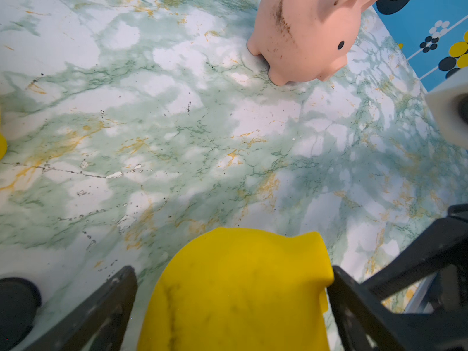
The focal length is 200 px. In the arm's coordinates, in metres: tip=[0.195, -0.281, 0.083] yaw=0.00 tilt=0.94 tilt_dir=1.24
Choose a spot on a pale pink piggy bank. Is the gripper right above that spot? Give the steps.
Pale pink piggy bank: at (303, 37)
Spot straight below the gripper: (227, 276)
Offset right in the picture ≈ 0.080 m
Offset up in the picture ≈ 0.194 m
Picture right, in the arm's axes = (cos(yaw), sin(yaw)) = (cos(0.00), sin(0.00)) = (1.000, 0.000)
Picture up, in the arm's axes = (-sin(yaw), cos(yaw)) = (0.000, 1.000)
Move = offset right × picture right + offset up × picture up = 0.080 × (1.000, 0.000) + 0.194 × (0.000, 1.000) = (0.080, 0.194) m
Goal = tip + move = (0.195, -0.281) + (0.080, 0.194) = (0.275, -0.087) m
Distance to move = √(0.080² + 0.194²) = 0.210 m
Lined up (within 0.02 m)? 0.210 ≥ 0.02, so no
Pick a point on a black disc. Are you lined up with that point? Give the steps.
Black disc: at (3, 329)
Spot straight below the gripper: (227, 276)
Offset right in the picture ≈ -0.102 m
Offset up in the picture ≈ -0.025 m
Picture right, in the arm's axes = (cos(yaw), sin(yaw)) = (cos(0.00), sin(0.00)) = (1.000, 0.000)
Picture up, in the arm's axes = (-sin(yaw), cos(yaw)) = (0.000, 1.000)
Move = offset right × picture right + offset up × picture up = -0.102 × (1.000, 0.000) + (-0.025) × (0.000, 1.000) = (-0.102, -0.025) m
Goal = tip + move = (0.195, -0.281) + (-0.102, -0.025) = (0.093, -0.306) m
Distance to move = √((-0.102)² + (-0.025)²) = 0.105 m
Lined up (within 0.02 m)? 0.105 ≥ 0.02, so no
